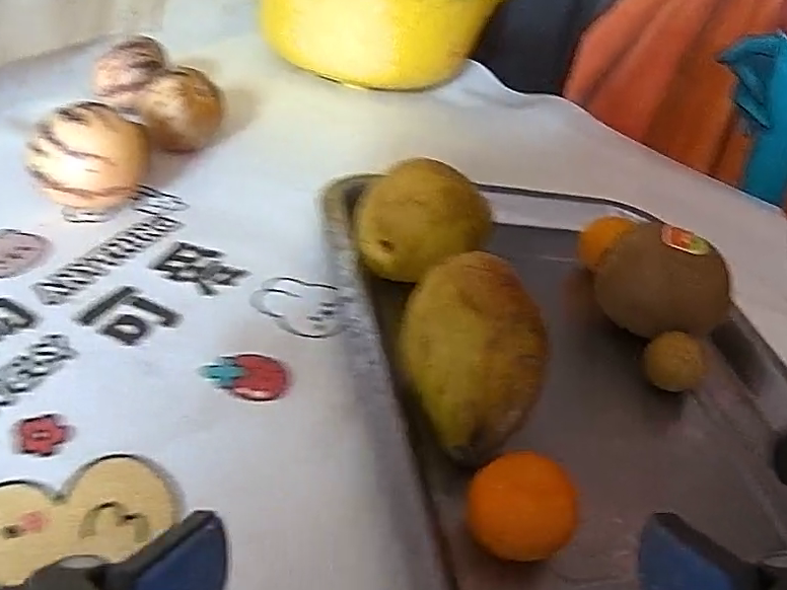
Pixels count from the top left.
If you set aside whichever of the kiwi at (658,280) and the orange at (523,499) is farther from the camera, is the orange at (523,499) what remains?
yes

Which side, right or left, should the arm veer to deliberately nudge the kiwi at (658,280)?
right

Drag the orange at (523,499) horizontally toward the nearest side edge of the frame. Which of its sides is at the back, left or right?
left

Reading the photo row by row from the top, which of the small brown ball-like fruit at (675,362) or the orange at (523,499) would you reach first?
the small brown ball-like fruit

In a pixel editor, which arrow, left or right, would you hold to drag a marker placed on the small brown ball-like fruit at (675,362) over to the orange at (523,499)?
left

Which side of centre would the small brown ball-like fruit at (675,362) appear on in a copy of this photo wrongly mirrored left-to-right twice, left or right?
right

